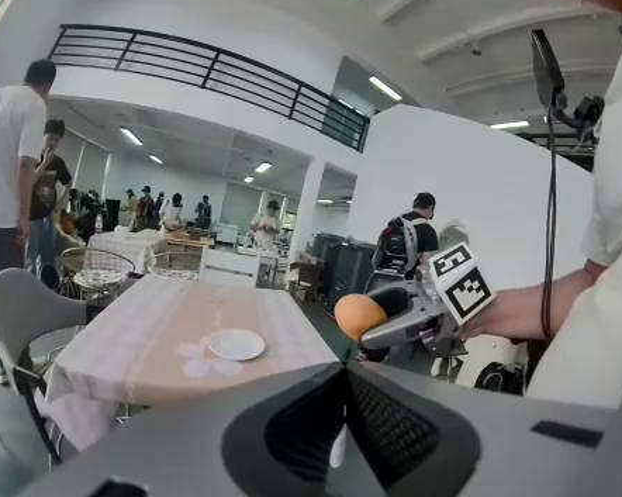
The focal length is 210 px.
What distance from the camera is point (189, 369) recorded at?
0.42m

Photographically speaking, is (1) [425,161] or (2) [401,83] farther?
(2) [401,83]

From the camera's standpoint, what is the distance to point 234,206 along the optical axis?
6.28 m

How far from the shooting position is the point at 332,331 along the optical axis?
2.34 m

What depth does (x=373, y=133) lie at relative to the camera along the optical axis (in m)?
3.77

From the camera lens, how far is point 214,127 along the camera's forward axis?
3.36 m

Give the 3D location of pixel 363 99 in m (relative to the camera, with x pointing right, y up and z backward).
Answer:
(1.323, 4.156, -5.107)

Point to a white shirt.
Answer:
(2, 180)

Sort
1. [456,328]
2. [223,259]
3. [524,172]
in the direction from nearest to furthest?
[456,328] → [223,259] → [524,172]

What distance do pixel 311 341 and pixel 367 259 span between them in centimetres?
191.2

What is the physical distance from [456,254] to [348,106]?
4.54m

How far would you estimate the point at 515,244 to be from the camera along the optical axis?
5.139 feet

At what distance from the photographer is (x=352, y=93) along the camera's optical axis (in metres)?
4.95

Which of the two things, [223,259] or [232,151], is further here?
[232,151]

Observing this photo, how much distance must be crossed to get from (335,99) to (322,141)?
3.135 ft

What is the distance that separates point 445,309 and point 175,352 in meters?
0.58

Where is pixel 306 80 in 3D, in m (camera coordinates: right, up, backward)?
(-0.185, 3.096, -3.418)

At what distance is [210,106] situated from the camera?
2815mm

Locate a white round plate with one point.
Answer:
(237, 345)
